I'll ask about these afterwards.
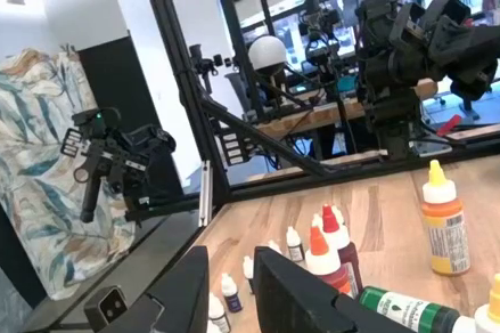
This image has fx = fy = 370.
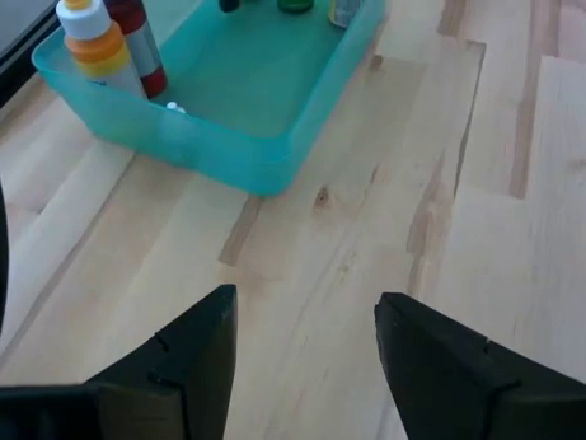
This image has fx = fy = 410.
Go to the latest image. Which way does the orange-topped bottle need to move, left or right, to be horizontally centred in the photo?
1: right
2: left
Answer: 1
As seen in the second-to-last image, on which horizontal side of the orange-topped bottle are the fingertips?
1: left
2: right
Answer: 1
